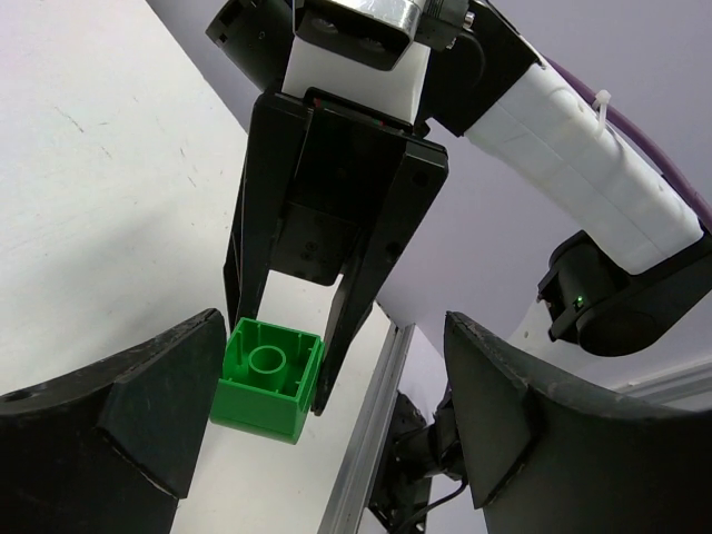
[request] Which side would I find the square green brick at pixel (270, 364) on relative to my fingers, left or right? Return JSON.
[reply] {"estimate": "left"}
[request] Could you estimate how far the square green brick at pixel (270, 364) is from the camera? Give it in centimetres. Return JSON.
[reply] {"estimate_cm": 15.9}
